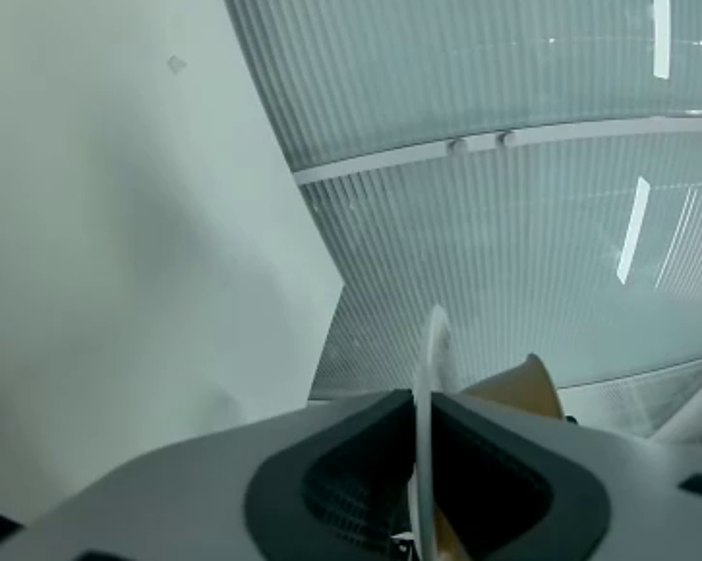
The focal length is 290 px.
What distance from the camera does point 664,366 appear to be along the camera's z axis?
85.4cm

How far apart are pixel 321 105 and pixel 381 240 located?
348 mm

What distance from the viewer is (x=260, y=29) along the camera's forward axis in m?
0.460

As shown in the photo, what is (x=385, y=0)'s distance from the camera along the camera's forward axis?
0.379 m

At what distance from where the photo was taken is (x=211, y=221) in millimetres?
392

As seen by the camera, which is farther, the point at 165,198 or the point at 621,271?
the point at 621,271

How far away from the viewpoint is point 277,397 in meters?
0.485

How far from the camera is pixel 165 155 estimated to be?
32.0cm

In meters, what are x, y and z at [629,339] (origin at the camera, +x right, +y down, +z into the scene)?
(1.020, 0.250, 0.780)

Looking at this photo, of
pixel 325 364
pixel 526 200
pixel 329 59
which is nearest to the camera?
pixel 329 59

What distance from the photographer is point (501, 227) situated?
62.4 centimetres

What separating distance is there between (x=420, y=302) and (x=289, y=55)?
712mm

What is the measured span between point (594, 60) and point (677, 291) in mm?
826

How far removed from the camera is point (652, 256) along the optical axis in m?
0.548

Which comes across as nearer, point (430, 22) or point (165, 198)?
point (165, 198)

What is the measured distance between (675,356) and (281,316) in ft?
5.247

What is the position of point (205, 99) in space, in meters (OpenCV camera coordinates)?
(-0.218, -0.249, 0.368)

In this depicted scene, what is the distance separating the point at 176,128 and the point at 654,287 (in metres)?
1.213

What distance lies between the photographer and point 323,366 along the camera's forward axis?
48.78 inches

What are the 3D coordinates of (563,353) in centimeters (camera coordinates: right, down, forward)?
(77.5, 29.1, 89.3)

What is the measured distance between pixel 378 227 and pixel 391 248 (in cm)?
7.1

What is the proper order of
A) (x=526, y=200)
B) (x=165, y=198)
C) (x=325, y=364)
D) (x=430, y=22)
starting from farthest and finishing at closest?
(x=325, y=364) → (x=526, y=200) → (x=430, y=22) → (x=165, y=198)

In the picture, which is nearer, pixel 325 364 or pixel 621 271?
pixel 621 271
